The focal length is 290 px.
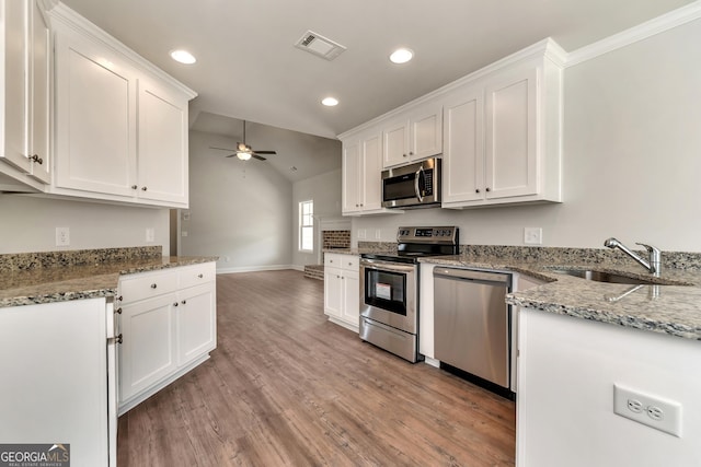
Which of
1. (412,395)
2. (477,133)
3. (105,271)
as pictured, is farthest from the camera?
(477,133)

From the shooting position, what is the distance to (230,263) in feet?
26.4

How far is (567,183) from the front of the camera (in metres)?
2.22

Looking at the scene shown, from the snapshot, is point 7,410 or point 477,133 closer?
point 7,410

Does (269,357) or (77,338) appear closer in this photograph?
(77,338)

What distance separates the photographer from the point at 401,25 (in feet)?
6.17

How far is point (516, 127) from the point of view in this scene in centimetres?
220

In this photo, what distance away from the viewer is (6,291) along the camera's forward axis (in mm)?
1092

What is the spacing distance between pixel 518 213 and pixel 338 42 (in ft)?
6.46

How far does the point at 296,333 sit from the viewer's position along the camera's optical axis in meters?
3.29

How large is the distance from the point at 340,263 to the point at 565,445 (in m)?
2.76

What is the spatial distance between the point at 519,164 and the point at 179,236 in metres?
7.67

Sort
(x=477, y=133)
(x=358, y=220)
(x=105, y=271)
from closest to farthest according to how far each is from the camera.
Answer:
(x=105, y=271) < (x=477, y=133) < (x=358, y=220)

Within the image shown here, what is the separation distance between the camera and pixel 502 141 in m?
2.28

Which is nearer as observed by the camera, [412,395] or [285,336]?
[412,395]

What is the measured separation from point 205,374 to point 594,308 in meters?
2.56

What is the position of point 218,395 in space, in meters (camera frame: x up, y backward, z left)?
(-1.14, -2.04, 0.93)

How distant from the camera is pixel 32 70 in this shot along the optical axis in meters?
1.35

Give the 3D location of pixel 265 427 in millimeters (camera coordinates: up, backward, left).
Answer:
(-1142, -1711, 500)

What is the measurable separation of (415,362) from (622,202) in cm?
195

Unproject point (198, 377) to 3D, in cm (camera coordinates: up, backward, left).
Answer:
(-113, -228, 119)

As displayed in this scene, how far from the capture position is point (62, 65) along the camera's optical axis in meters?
1.72

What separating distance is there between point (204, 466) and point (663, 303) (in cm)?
194
